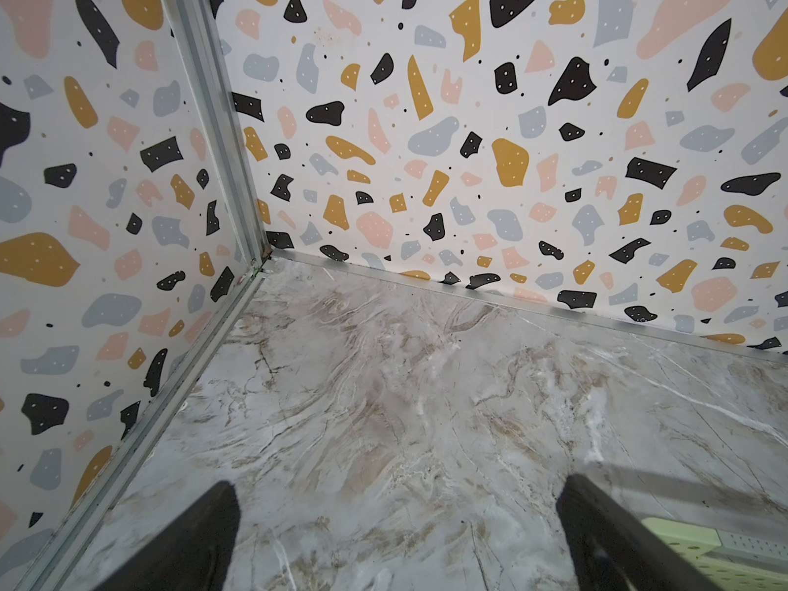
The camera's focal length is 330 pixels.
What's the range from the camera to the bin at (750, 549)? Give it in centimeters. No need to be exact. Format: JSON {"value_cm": 25}
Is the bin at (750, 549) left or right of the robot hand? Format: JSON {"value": "right"}
